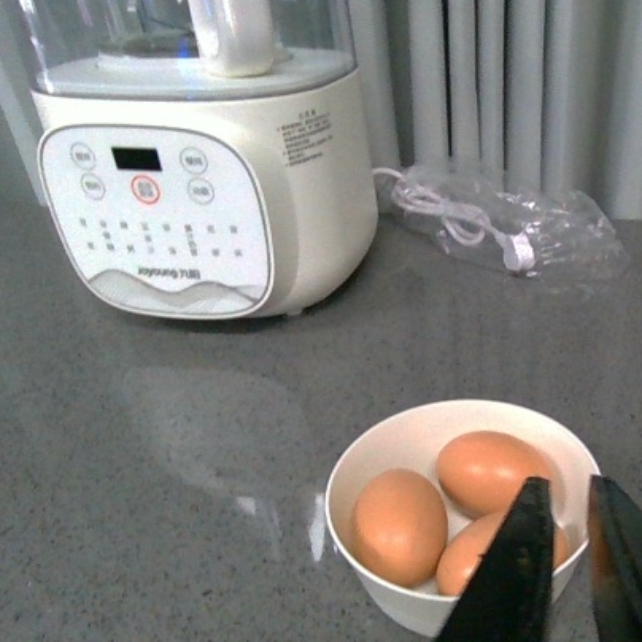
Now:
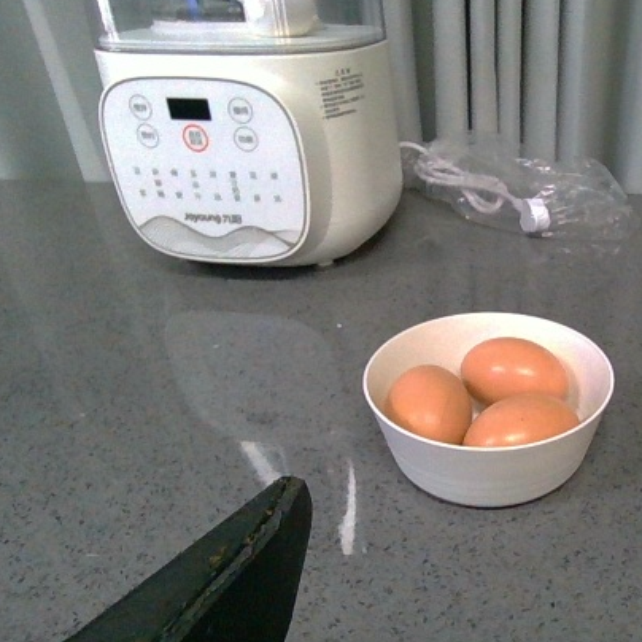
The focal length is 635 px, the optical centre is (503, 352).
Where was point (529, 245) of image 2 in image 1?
[514, 285]
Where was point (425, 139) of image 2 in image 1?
[402, 161]
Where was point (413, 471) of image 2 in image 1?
[380, 601]
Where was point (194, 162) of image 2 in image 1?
[145, 215]
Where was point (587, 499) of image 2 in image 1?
[574, 627]
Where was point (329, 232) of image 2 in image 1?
[296, 285]
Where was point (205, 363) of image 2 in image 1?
[159, 444]
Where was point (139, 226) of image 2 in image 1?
[88, 279]
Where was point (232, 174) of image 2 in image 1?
[188, 227]
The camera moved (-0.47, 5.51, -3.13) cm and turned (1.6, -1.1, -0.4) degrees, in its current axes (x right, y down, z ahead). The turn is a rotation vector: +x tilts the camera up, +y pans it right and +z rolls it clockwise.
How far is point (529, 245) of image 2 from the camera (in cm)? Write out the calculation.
Match in image 1: (514, 285)
Lens distortion: small
Corrected for the turn = (514, 285) rotated by (-1.6, 1.1, 0.4) degrees = (527, 303)
Disparity in y = 303 - 245 = 58 px
Pixels from centre = 303 - 352 = -49 px
Depth = (focal length * move down - pixels from centre * move ahead) / disparity = (635 * 5.51 - (-49) * (-3.13)) / 58 = (3498.85 - 153.37) / 58 = 3345.48 / 58 = 57.7 cm
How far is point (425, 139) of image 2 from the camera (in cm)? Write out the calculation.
Match in image 1: (402, 161)
Lens distortion: small
Corrected for the turn = (402, 161) rotated by (-1.6, 1.1, 0.4) degrees = (416, 180)
Disparity in y = 180 - 139 = 41 px
Pixels from centre = 180 - 352 = -172 px
Depth = (focal length * move down - pixels from centre * move ahead) / disparity = (635 * 5.51 - (-172) * (-3.13)) / 41 = (3498.85 - 538.36) / 41 = 2960.49 / 41 = 72.2 cm
